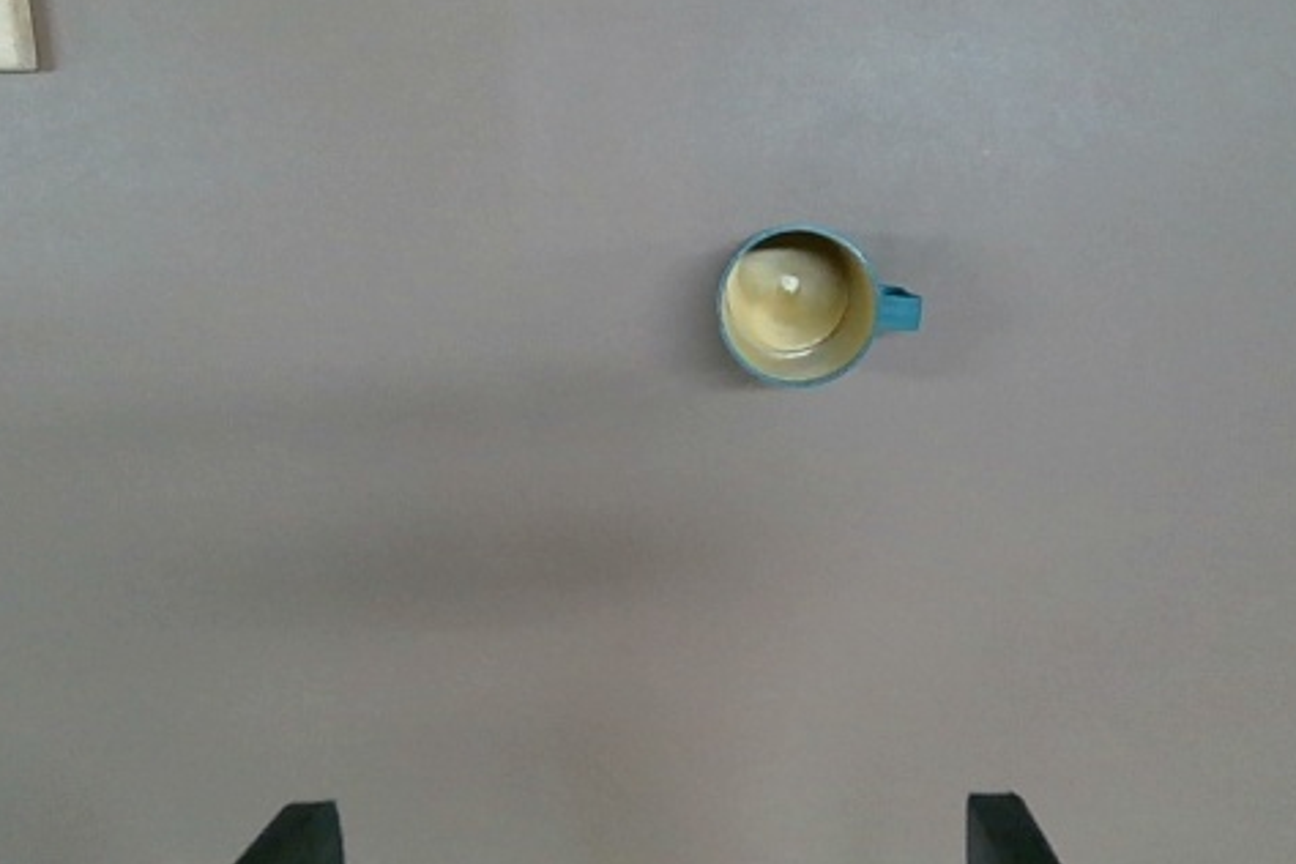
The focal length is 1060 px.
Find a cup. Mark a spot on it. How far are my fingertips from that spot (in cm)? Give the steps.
Where the fingertips would meet: pixel (656, 816), depth ≈ 16.4 cm
Cup: pixel (807, 304), depth ≈ 61.5 cm
Forward = object depth − fingertip depth = 61.5 − 16.4 = 45.1 cm
Right of the fingertips ≈ 5.8 cm
Down from the fingertips ≈ -13.3 cm
Distance = √(forward² + right² + down²) = √(45.1² + 5.8² + (-13.3)²) = 47.4 cm
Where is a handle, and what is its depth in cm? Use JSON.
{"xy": [898, 310], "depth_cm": 59.5}
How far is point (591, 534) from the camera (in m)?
0.659
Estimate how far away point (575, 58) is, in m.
0.599
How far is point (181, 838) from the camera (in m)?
0.714
